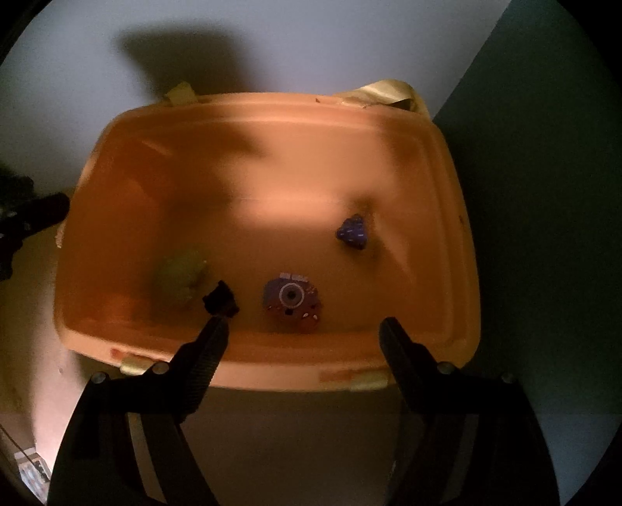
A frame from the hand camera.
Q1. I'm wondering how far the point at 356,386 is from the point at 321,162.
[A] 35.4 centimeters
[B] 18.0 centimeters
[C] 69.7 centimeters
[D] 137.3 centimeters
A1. B

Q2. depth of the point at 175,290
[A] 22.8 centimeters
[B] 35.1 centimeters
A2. A

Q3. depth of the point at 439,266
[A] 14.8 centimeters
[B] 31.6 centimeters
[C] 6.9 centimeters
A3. A

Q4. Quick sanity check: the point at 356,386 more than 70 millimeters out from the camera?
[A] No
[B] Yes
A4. B

